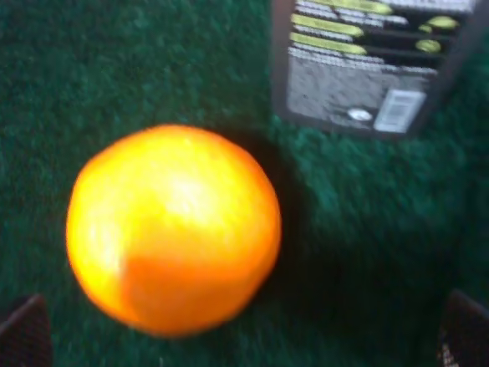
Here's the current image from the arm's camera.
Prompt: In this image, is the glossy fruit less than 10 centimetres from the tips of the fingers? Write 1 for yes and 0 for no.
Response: 1

